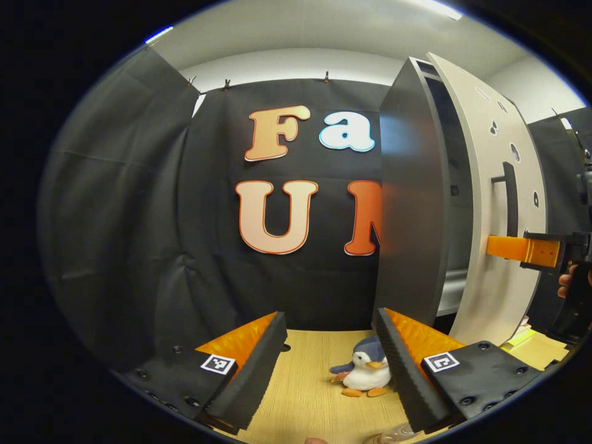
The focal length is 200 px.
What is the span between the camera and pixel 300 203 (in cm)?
71.9

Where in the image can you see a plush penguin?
[366, 374]

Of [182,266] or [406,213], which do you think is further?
[182,266]

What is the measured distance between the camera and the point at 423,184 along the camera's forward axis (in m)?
0.32

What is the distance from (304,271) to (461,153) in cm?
79.7

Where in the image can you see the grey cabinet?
[413,203]

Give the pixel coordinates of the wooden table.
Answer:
(305, 401)

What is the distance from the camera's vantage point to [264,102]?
2.577 ft

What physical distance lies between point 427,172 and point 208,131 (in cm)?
91.5

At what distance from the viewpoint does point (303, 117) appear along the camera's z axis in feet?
2.49

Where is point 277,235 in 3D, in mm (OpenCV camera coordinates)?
(-69, 59, 736)

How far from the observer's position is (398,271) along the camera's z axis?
0.43m

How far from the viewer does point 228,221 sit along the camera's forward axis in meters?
0.78

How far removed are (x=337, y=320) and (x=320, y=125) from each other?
3.036 ft

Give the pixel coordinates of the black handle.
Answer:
[510, 197]

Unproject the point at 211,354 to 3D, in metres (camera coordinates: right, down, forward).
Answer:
(-0.050, 0.080, 0.077)

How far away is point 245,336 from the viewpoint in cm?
10.5

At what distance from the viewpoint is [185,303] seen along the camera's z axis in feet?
2.23

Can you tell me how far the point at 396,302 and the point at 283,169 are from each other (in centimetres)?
64.7

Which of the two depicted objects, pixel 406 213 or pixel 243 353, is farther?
pixel 406 213

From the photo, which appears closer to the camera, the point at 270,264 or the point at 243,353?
the point at 243,353
